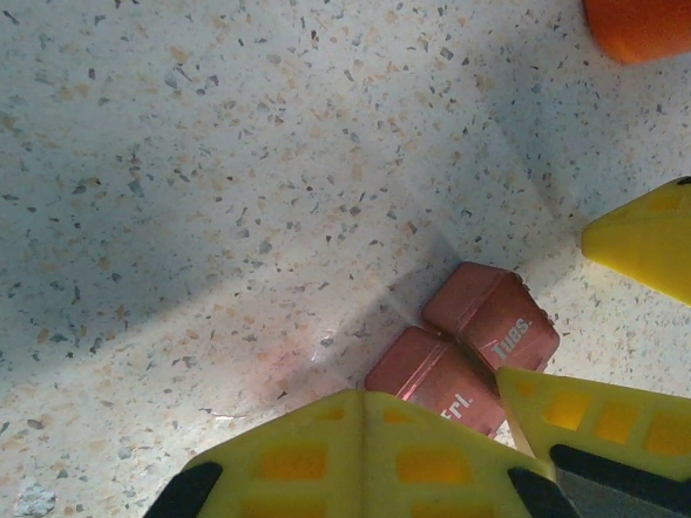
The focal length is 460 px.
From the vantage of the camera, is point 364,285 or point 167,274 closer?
point 167,274

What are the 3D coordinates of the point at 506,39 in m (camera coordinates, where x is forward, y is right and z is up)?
(0.151, 0.055, 0.075)

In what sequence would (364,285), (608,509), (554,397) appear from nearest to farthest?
(608,509)
(554,397)
(364,285)

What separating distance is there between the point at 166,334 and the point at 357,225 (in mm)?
61

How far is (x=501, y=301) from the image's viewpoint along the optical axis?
0.137m

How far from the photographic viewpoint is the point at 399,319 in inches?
5.88

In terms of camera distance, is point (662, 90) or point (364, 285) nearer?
point (364, 285)

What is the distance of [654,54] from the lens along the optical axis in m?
0.162

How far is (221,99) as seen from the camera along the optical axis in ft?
0.384

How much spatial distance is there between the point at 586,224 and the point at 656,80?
0.070 metres

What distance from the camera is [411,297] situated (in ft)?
0.492

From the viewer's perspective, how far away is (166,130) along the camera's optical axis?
0.371ft

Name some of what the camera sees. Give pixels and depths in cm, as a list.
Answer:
- orange bottle (657, 8): 14.4 cm

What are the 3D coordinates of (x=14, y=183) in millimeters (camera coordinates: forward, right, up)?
(102, -74, 17)

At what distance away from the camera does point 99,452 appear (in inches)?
4.63

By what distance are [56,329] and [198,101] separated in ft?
0.214

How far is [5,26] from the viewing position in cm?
9.7

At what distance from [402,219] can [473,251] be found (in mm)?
31
